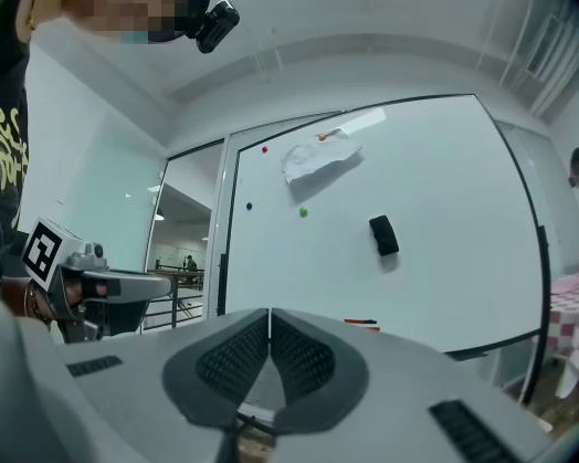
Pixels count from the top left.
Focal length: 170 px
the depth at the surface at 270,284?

0.58m

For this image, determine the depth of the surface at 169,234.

2.23m

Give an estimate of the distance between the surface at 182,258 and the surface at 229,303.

2.24m

